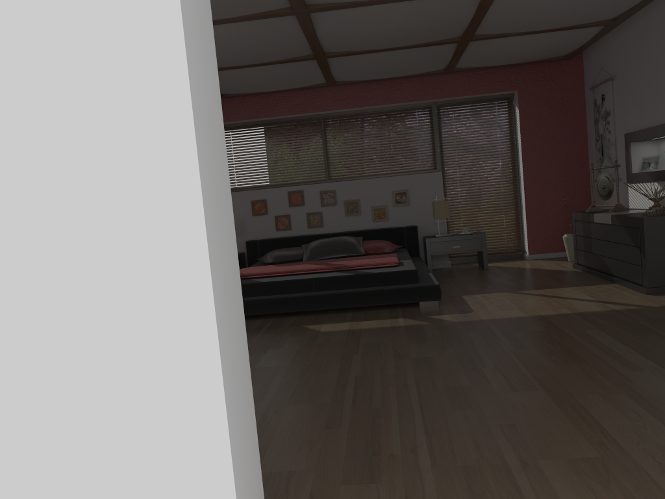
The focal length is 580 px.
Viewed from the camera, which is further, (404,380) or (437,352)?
(437,352)

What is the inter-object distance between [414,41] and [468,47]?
85 centimetres

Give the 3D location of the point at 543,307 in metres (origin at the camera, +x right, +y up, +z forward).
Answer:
(1.62, -0.45, 4.42)

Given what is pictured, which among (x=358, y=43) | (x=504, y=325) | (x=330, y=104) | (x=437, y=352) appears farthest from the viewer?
(x=330, y=104)

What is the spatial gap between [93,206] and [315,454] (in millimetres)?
1517

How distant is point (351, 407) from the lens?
268cm

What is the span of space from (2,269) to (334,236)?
6.12 m

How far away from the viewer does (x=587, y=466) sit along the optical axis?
6.33 ft

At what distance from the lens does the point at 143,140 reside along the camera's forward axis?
3.30 ft

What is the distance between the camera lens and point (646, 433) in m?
2.13

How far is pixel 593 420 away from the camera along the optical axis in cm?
229

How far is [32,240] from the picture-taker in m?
1.04

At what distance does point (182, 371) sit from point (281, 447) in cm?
140

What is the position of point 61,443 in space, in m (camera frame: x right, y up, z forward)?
(-0.50, -0.36, 1.07)

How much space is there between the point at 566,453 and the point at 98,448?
1.63m

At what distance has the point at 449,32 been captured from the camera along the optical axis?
5.16 m

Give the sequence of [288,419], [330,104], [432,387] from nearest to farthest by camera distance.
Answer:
1. [288,419]
2. [432,387]
3. [330,104]

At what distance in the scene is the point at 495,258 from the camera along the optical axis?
24.6 feet

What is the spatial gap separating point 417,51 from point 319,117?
208 cm

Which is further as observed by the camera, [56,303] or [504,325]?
[504,325]

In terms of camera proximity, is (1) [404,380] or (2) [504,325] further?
(2) [504,325]

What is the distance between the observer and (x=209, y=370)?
3.39ft

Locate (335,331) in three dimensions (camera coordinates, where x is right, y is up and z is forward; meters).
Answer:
(0.02, -0.61, 4.30)
